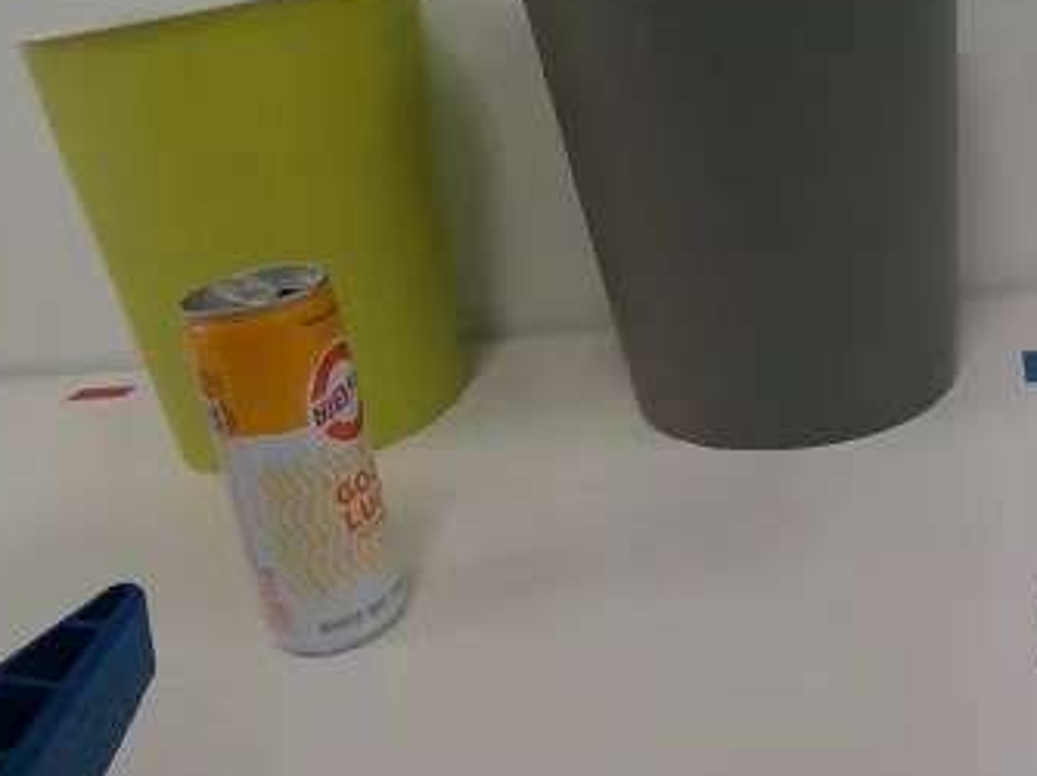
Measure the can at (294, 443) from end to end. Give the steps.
True span ≈ 14.0 cm
Opposite edges: (248, 270), (350, 648)
Span in pixels = sqrt((350 - 248)^2 + (648 - 270)^2) = 392 px
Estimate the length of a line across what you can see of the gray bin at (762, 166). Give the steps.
True span ≈ 16.3 cm
Opposite edges: (586, 211), (953, 151)
Span in pixels = sqrt((953 - 586)^2 + (211 - 151)^2) = 372 px
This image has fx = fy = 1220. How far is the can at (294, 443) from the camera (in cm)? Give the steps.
Distance from the camera = focal length * true span / span in pixels = 1220 * 14.0 / 392 = 43.6 cm
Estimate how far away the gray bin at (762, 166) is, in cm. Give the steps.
Distance from the camera = focal length * true span / span in pixels = 1220 * 16.3 / 372 = 53.5 cm
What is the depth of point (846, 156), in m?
0.491
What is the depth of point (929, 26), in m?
0.497
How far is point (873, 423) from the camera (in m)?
0.535
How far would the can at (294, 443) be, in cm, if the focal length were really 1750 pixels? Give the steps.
Distance from the camera = focal length * true span / span in pixels = 1750 * 14.0 / 392 = 62.5 cm
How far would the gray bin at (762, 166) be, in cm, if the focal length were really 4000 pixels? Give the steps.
Distance from the camera = focal length * true span / span in pixels = 4000 * 16.3 / 372 = 175.3 cm
